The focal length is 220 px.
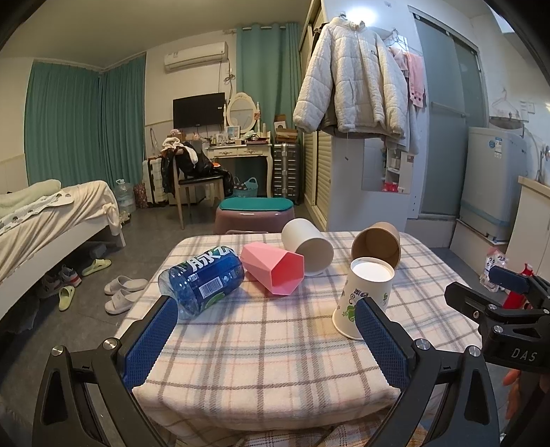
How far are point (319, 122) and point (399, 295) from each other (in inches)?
36.73

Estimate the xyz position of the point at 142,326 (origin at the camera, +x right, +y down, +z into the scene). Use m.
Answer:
(-0.055, 0.042, 0.070)

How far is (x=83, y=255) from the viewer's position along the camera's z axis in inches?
49.96

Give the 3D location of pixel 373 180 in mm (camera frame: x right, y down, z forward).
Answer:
(652, -287, 1308)

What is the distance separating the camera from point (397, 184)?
1.323 m

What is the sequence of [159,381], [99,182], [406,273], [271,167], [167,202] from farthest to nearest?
[167,202] > [271,167] > [99,182] > [406,273] > [159,381]

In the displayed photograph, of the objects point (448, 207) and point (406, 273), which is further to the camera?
point (448, 207)

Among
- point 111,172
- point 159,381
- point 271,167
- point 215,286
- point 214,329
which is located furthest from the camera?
point 111,172

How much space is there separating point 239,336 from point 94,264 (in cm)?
157.7

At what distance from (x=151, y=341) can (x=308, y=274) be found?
0.302m

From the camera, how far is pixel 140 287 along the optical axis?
1017 millimetres

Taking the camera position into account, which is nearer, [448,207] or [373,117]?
[373,117]

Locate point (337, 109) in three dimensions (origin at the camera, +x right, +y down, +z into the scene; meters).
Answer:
(0.314, -0.568, 0.935)

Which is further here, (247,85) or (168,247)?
(247,85)

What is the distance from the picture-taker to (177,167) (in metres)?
1.707

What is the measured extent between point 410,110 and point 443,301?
129.4 centimetres

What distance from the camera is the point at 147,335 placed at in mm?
68

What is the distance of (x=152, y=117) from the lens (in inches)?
99.66

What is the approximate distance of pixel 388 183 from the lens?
1318 millimetres

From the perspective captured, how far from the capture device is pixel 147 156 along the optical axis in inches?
108.29

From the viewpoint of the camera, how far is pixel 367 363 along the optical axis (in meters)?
0.184

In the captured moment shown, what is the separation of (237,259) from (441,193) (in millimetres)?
1765

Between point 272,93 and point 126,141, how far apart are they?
233.8 centimetres
